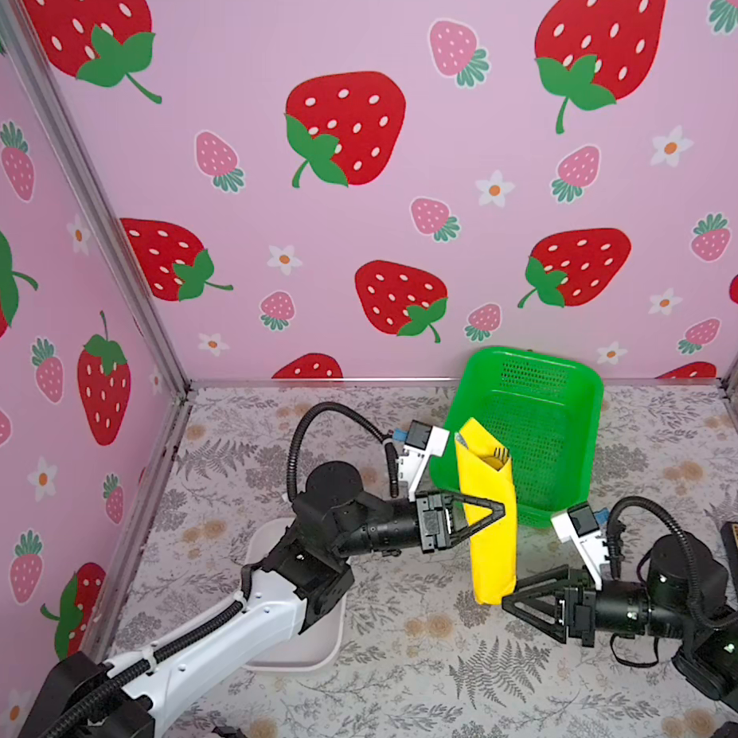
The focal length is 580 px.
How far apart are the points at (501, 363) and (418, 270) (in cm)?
25.8
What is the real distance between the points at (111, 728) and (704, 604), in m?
0.505
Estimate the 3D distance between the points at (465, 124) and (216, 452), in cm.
73.2
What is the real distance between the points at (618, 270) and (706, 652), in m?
0.730
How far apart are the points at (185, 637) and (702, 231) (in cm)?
102.1
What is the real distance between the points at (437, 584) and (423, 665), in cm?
13.2
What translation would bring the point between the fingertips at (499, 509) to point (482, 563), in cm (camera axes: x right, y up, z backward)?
-2.1, -6.0, 0.8
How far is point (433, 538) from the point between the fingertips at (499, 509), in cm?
9.9
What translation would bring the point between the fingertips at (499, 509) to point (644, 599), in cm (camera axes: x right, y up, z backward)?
15.0, -9.0, 4.9
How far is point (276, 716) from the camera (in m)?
0.824
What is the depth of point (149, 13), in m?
0.772
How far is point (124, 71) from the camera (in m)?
0.816
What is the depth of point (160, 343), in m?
1.168
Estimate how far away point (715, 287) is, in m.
1.113
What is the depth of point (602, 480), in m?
1.086
